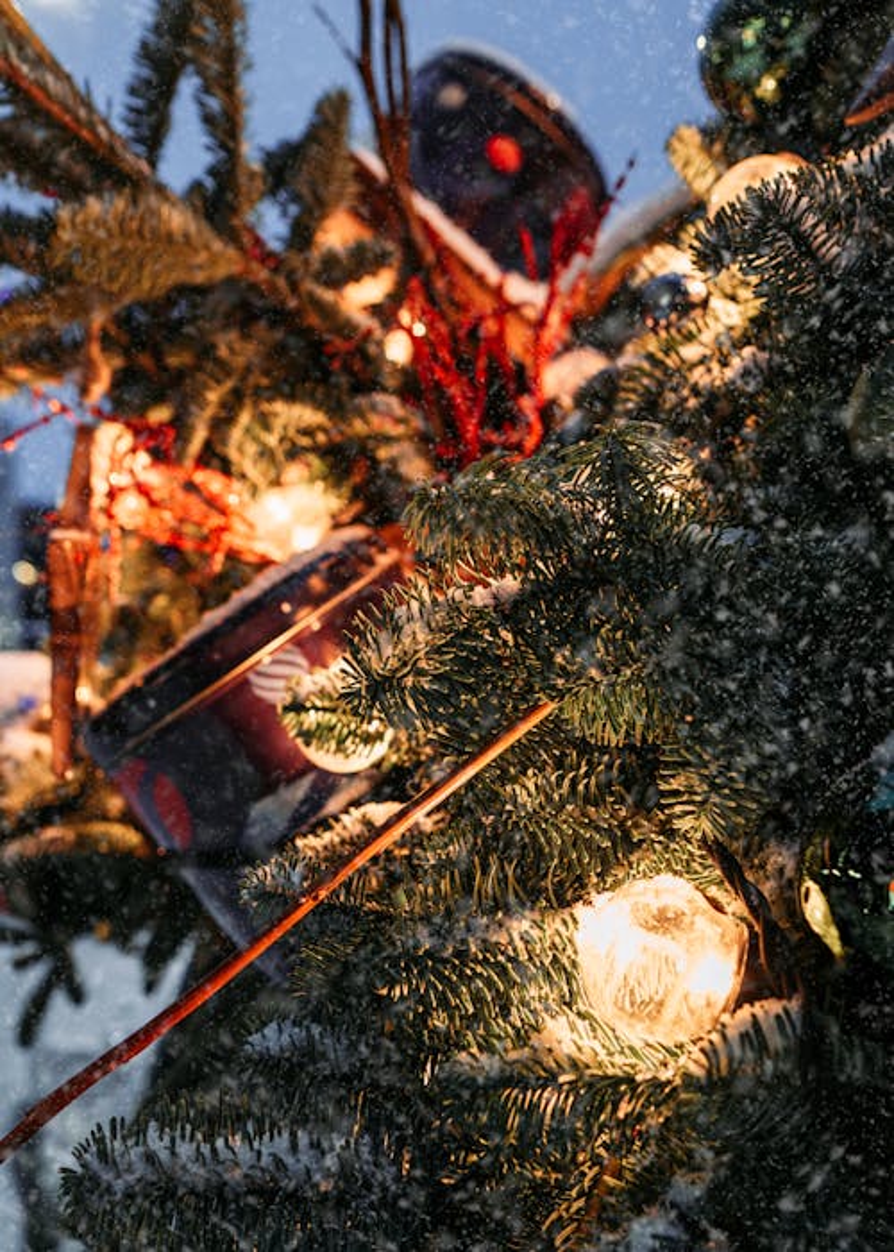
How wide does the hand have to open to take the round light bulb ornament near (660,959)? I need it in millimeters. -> approximately 80mm
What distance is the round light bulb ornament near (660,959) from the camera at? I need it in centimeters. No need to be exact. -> approximately 42cm
